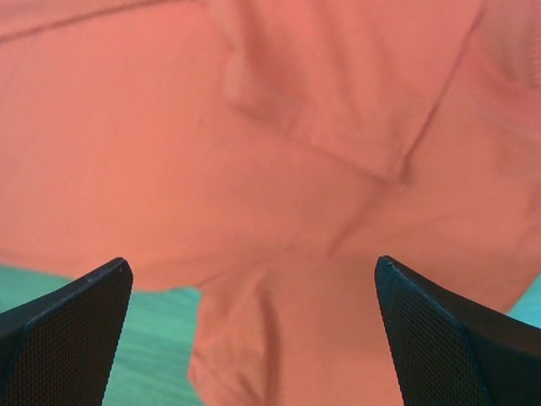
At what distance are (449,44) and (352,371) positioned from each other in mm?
206

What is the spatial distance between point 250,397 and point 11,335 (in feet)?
0.83

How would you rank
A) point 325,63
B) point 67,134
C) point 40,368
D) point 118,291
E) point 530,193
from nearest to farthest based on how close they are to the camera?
point 40,368, point 118,291, point 530,193, point 325,63, point 67,134

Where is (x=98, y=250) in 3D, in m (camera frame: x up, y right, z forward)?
(-0.040, -0.145, 0.353)

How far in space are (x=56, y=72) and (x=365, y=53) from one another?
0.26 meters

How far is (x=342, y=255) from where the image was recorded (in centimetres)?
27.0

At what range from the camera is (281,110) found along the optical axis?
0.28 meters

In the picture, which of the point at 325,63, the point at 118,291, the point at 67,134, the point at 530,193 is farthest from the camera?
the point at 67,134

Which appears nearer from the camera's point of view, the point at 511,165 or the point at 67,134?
the point at 511,165

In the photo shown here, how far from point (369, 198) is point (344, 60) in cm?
8.6

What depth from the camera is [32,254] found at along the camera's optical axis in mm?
387

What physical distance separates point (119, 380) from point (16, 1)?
34.4 cm

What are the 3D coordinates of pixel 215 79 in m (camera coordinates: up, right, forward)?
(0.087, -0.038, 0.297)

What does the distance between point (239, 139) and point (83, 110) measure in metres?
0.15

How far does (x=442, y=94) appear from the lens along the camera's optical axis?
0.788 ft

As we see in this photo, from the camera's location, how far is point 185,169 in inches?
12.31

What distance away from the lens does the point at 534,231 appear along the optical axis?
0.742 feet

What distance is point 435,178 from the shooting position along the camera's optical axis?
0.803 ft

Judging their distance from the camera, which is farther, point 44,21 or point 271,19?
point 44,21

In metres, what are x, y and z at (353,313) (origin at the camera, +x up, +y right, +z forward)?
(-0.071, 0.053, 0.269)

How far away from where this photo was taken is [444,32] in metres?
0.24

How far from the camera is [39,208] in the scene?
1.242ft
